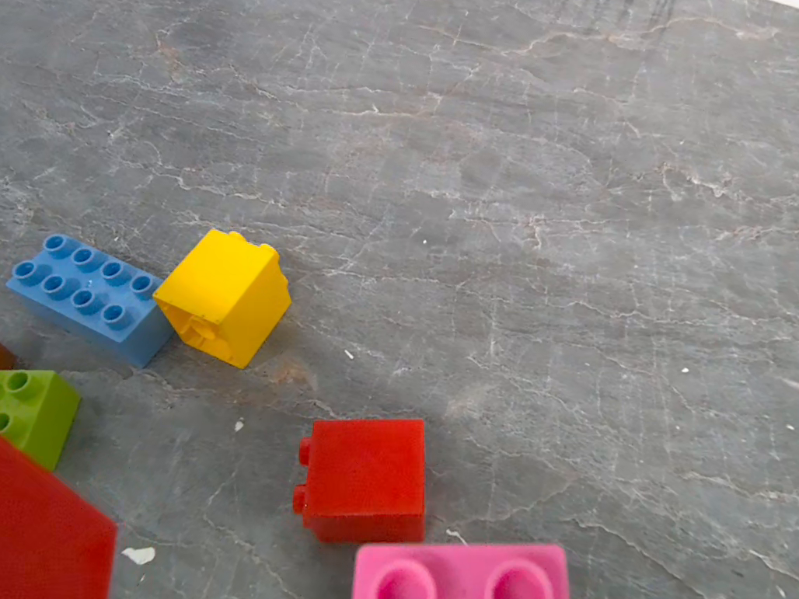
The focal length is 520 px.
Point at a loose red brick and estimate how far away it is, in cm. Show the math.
Position in the image: (364, 481)
Edges: (304, 481), (425, 481)
Span in pixels = 425 - 304 = 121 px
Physical span: about 4.0 cm
Depth = focal length * physical span / span in pixels = 520 * 4.0 / 121 = 17.2 cm
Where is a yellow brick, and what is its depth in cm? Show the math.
Position in the image: (222, 297)
Edges: (189, 345), (265, 245)
Span in pixels = sqrt((265 - 189)^2 + (345 - 245)^2) = 126 px
Physical span: about 5.2 cm
Depth = focal length * physical span / span in pixels = 520 * 5.2 / 126 = 21.5 cm
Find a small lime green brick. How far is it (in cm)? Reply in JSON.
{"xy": [26, 410], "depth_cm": 19.2}
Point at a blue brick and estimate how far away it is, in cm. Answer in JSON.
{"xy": [88, 297], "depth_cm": 21.7}
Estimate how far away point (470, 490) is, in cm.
20.4
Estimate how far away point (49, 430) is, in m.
0.199
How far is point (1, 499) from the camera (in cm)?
7.1
